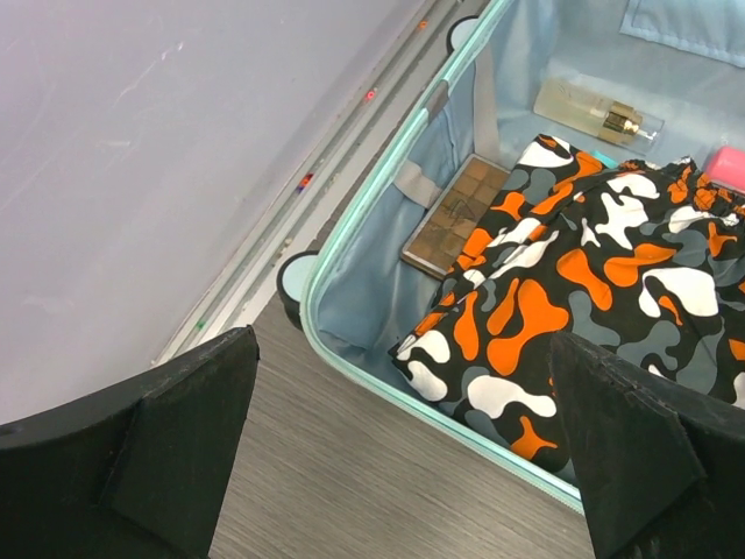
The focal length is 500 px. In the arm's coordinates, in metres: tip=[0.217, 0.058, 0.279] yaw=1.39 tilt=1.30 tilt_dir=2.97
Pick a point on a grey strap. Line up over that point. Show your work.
Grey strap: at (484, 87)
Where the gripper would land: (414, 445)
Error right in the image ≈ 0.064 m
Error up in the image ≈ 0.286 m
Image right, in the arm's axes = (cos(yaw), sin(yaw)) = (cos(1.39), sin(1.39)) = (0.180, 0.984)
Image up, in the arm's axes = (-sin(yaw), cos(yaw)) = (-0.984, 0.180)
Move = error right · image right + error up · image up = 0.064 · (0.180, 0.984) + 0.286 · (-0.984, 0.180) = (-0.270, 0.114) m
Target = tip + move = (0.217, 0.058) + (-0.270, 0.114) = (-0.053, 0.172) m
Length of the move = √((-0.270)² + 0.114²) = 0.293 m
Lined up before moving (within 0.02 m)? 0.293 ≥ 0.02, so no
